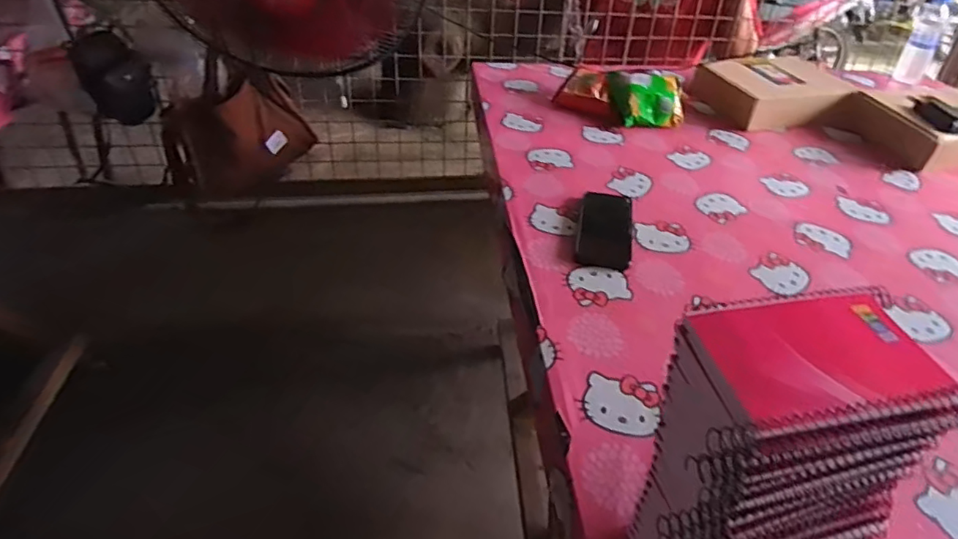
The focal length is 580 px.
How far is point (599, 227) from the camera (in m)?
0.82
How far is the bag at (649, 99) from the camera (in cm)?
114.4
